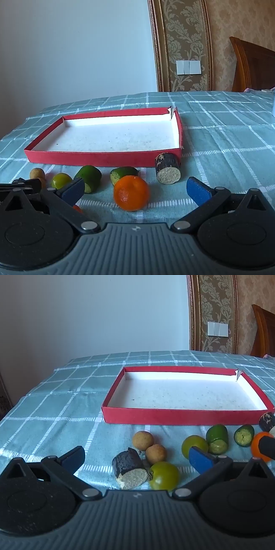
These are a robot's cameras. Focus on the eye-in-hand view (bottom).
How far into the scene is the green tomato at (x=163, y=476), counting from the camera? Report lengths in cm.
Its depth is about 14.9 cm.
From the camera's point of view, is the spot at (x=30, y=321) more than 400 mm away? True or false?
true
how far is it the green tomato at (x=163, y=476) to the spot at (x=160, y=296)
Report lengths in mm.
Around 923 mm, point to point.
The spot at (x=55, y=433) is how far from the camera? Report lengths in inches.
Close to 10.0 in.
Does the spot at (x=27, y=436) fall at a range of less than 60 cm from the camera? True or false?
true
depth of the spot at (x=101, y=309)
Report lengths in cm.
The spot at (x=101, y=309) sits about 71.0 cm away.
